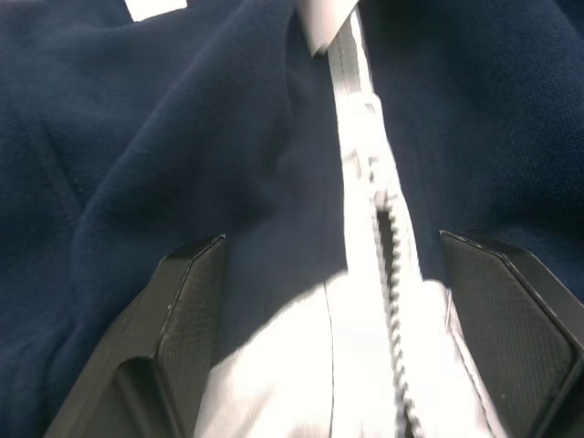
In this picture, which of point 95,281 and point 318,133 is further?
point 318,133

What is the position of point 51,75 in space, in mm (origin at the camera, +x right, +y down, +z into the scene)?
(-68, -41, 101)

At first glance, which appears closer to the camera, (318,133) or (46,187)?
(46,187)

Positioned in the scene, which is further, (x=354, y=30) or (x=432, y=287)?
(x=354, y=30)

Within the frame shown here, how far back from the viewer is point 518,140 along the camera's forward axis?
0.09 meters

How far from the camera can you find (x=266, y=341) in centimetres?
9.2

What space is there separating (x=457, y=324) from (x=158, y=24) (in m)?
0.13

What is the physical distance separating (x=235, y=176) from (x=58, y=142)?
45mm

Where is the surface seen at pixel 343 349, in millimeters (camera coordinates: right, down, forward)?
(13, 32, 89)

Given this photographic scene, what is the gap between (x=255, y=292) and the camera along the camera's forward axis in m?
0.10

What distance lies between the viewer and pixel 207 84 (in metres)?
0.09

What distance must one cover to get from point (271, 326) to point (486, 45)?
0.308ft

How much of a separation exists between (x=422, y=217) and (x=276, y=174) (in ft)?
0.15

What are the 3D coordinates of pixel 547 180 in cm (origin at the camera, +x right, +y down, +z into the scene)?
(6.2, -1.0, 8.6)

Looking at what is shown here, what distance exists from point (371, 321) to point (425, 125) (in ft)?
0.21

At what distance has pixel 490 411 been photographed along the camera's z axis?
77 millimetres

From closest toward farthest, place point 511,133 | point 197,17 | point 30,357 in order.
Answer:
1. point 30,357
2. point 511,133
3. point 197,17

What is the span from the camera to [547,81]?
0.08 metres

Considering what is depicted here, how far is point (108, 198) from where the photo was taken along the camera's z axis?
0.08 meters

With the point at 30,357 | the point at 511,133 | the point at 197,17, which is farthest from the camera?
the point at 197,17

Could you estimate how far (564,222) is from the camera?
0.09 meters

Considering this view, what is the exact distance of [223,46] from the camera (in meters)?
0.09

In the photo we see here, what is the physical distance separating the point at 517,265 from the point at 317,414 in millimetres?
53
